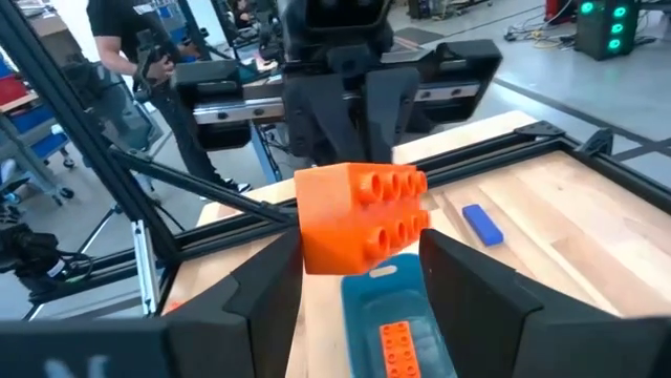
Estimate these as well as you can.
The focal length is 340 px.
If the robot's other arm moved the blue tray at pixel <385, 299> into line with this gripper, toward which side of the image would it move it?
left
Would the blue block at pixel <480, 222> have to move left to line up with the gripper? Answer yes or no.
yes
in the photo, does the blue block at pixel <480, 222> have to go down or up to get to the blue tray at pixel <385, 299>?
down
Does a forward translation of 600 mm carry the gripper's fingertips past the point level with the blue tray at pixel <385, 299>? Answer yes or no.
yes
Is 700 mm of forward travel enough to carry the fingertips beyond the point where they line up with the blue block at pixel <480, 222>? Answer yes or no.
yes
